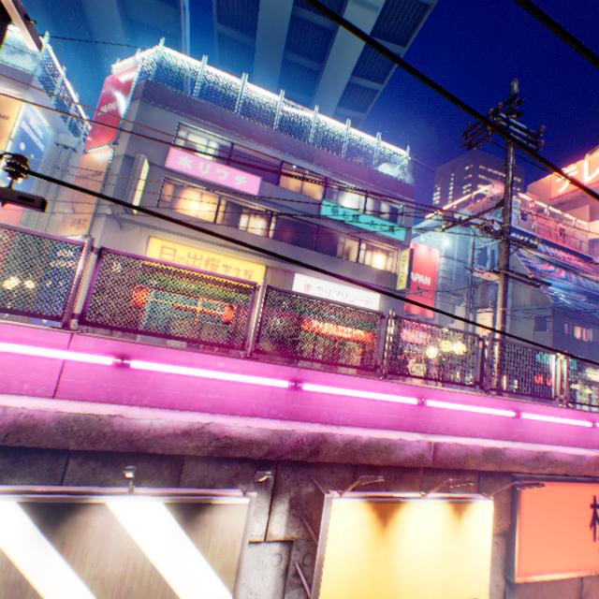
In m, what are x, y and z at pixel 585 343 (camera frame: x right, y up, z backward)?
(20.75, -3.23, -21.73)

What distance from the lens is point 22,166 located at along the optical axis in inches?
85.2

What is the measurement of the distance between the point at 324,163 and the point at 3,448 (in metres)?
17.7

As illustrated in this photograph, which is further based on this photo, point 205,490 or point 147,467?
point 147,467

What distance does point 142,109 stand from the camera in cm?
1440

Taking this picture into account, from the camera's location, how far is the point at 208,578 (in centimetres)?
306

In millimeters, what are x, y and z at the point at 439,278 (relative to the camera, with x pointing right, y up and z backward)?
(9913, 1492, -21219)

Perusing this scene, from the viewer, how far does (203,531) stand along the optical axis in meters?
3.09

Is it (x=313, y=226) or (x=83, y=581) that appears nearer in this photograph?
(x=83, y=581)

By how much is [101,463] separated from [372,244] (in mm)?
17390

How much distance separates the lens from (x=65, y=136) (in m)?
18.3

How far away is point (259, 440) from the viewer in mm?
3824

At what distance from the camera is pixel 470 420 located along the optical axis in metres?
5.63

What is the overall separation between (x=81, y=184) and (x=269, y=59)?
17.9 metres

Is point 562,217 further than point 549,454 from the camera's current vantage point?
Yes

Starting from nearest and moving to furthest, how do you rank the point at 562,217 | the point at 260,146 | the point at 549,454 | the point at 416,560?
the point at 416,560 < the point at 549,454 < the point at 260,146 < the point at 562,217

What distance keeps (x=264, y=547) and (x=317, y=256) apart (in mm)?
13975

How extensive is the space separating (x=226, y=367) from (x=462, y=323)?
21.9m

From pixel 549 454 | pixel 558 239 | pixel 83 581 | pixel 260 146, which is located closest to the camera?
pixel 83 581

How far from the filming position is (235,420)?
12.7 ft

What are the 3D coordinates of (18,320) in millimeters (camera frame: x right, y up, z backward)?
(-14445, -1082, -15383)

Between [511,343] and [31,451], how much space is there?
28.2 ft

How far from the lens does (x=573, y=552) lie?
5.50 metres
